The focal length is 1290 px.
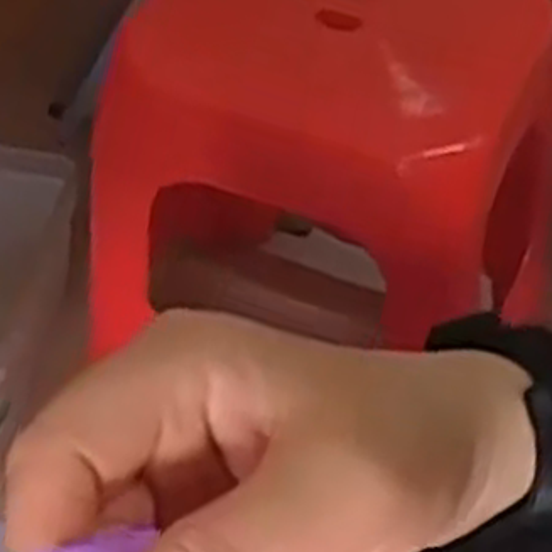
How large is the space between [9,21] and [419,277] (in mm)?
693

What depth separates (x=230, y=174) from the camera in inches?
41.16

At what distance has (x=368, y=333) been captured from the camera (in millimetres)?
1501

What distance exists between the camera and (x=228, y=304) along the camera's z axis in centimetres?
155.2

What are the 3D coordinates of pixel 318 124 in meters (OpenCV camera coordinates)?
(0.031, -0.113, 0.984)

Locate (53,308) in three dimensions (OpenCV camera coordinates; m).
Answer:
(-0.263, 0.038, 1.513)

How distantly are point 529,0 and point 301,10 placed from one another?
0.615 ft

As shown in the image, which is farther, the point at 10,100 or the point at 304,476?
the point at 10,100

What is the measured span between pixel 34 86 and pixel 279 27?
2.083 ft

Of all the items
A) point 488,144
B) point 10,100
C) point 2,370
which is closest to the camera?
point 488,144

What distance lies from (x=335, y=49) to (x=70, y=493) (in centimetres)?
82.3

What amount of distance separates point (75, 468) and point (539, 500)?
12.6 cm

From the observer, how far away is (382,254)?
1095mm

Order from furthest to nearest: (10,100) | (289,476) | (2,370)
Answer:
(10,100)
(2,370)
(289,476)

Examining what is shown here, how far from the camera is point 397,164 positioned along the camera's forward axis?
982 mm

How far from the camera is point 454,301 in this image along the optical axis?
45.08 inches

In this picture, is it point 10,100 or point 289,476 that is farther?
point 10,100

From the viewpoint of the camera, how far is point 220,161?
1.036 metres

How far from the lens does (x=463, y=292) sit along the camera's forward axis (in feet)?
3.705

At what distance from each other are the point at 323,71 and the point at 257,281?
0.530 meters

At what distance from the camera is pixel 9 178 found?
1.467m

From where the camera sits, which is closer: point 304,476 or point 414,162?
point 304,476

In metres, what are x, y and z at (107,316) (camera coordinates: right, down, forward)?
(-0.158, 0.038, 1.205)
